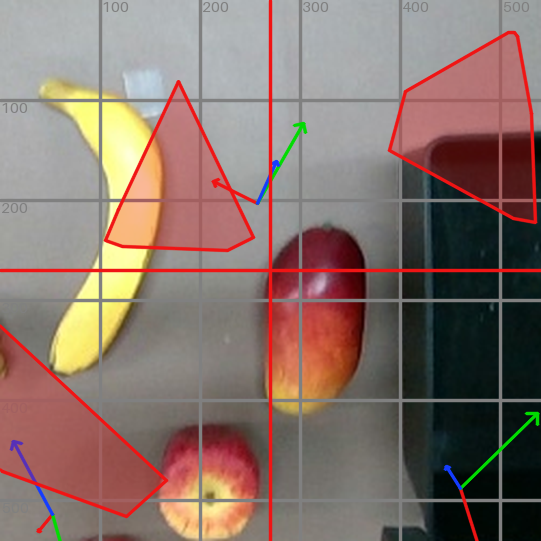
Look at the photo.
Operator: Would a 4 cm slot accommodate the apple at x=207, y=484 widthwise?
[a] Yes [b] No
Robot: [b]
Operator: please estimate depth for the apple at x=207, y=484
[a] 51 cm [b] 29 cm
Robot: [a]
